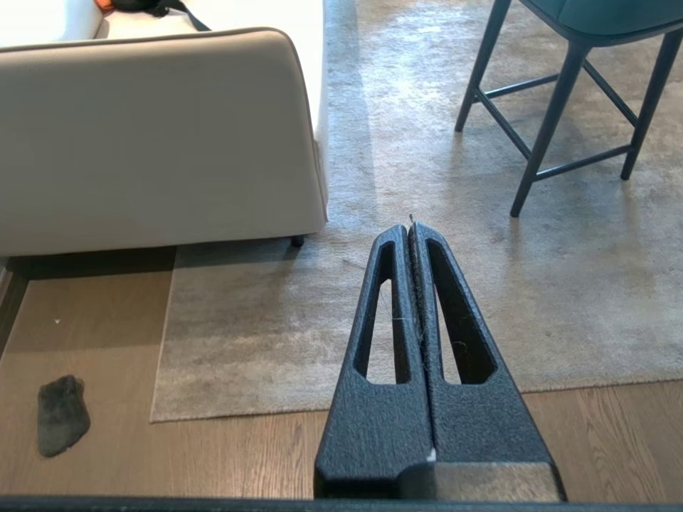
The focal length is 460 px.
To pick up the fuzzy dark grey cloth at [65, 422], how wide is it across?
My estimate is 10.9cm.
